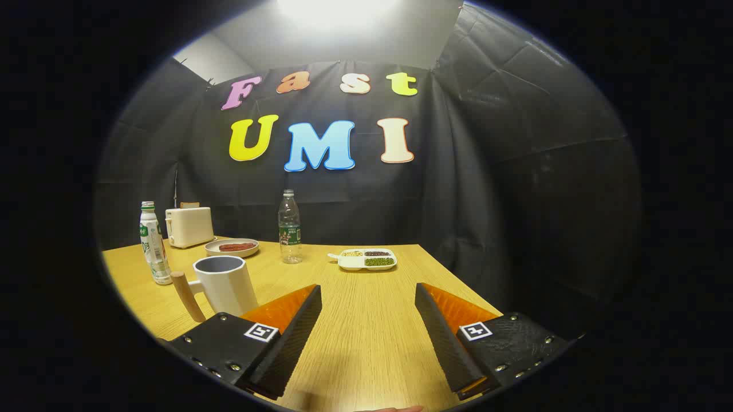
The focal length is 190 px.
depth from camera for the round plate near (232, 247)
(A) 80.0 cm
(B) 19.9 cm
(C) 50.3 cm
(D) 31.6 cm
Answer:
C
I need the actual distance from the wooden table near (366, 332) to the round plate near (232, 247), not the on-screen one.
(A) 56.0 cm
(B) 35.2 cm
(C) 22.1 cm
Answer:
A
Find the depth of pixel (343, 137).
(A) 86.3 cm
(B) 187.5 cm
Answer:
A
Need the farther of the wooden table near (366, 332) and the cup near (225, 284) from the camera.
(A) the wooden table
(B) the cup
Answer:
A
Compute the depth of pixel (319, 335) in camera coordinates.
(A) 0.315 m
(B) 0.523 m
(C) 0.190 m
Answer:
C
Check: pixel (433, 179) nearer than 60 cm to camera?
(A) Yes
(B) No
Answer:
B
